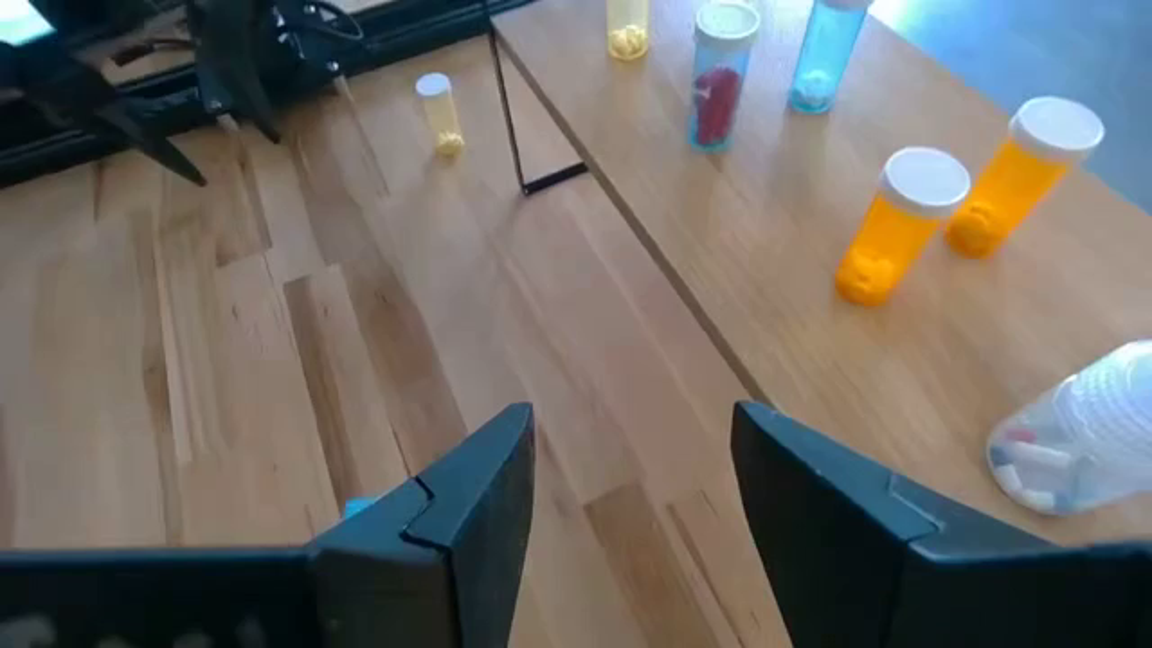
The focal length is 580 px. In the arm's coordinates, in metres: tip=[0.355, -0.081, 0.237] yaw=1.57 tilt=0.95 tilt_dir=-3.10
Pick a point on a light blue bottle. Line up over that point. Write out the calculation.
Light blue bottle: at (830, 35)
Going straight down, the gripper lands at: (636, 612)
Gap right in the picture ≈ 0.096 m
Gap up in the picture ≈ 0.208 m
Picture right, in the arm's axes = (cos(yaw), sin(yaw)) = (cos(1.57), sin(1.57)) = (0.001, 1.000)
Picture up, in the arm's axes = (-sin(yaw), cos(yaw)) = (-1.000, 0.001)
Move = gap right × picture right + gap up × picture up = 0.096 × (0.001, 1.000) + 0.208 × (-1.000, 0.001) = (-0.208, 0.096) m
Goal = tip + move = (0.355, -0.081) + (-0.208, 0.096) = (0.147, 0.015) m
Length of the move = √((-0.208)² + 0.096²) = 0.229 m
Lined up before moving (within 0.02 m)? 0.229 ≥ 0.02, so no
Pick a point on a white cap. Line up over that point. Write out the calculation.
White cap: at (1057, 128)
Going straight down, the gripper lands at: (636, 612)
Gap right in the picture ≈ 0.148 m
Gap up in the picture ≈ 0.120 m
Picture right, in the arm's axes = (cos(yaw), sin(yaw)) = (cos(1.57), sin(1.57)) = (0.001, 1.000)
Picture up, in the arm's axes = (-sin(yaw), cos(yaw)) = (-1.000, 0.001)
Move = gap right × picture right + gap up × picture up = 0.148 × (0.001, 1.000) + 0.120 × (-1.000, 0.001) = (-0.120, 0.148) m
Goal = tip + move = (0.355, -0.081) + (-0.120, 0.148) = (0.235, 0.067) m
Length of the move = √((-0.120)² + 0.148²) = 0.191 m
Lined up before moving (within 0.02 m)? 0.191 ≥ 0.02, so no
